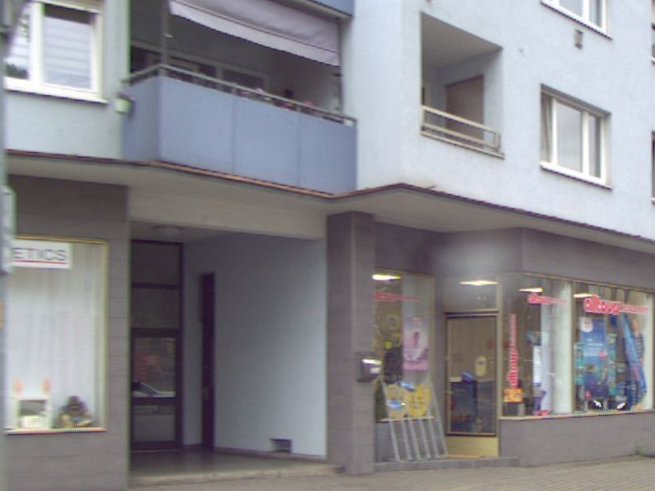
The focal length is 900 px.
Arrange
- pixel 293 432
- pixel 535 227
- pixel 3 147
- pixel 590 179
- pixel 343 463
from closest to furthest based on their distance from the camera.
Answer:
1. pixel 3 147
2. pixel 343 463
3. pixel 293 432
4. pixel 535 227
5. pixel 590 179

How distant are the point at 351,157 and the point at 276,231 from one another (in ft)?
6.63

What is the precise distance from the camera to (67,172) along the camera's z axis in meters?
12.1

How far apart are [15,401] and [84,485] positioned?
1.43 meters

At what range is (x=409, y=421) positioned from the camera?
14.8m

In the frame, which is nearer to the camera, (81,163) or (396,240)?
(81,163)

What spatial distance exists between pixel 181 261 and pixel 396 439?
525 cm

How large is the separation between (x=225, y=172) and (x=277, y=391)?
4.08 m

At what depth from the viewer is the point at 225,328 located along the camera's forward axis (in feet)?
52.1

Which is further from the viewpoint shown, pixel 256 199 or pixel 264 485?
pixel 256 199

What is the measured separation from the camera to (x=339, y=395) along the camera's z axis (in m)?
13.6

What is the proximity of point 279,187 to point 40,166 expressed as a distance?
10.1 ft

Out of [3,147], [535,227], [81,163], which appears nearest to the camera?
[3,147]

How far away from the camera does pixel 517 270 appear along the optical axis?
17.6 meters

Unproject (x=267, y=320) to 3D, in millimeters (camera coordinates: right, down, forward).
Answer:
(-968, 1198, 15077)

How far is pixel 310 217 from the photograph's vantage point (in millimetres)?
14145

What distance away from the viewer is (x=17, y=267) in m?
12.1

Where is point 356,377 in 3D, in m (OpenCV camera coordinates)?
(0.45, 1.92, 13.58)

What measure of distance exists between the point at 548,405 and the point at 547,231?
2951 millimetres

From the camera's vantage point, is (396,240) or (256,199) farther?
(396,240)

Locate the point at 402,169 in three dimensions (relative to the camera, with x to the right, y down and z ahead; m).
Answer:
(1.10, -1.03, 13.13)

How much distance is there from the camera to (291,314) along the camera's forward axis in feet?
47.8

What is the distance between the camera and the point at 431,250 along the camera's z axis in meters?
15.5
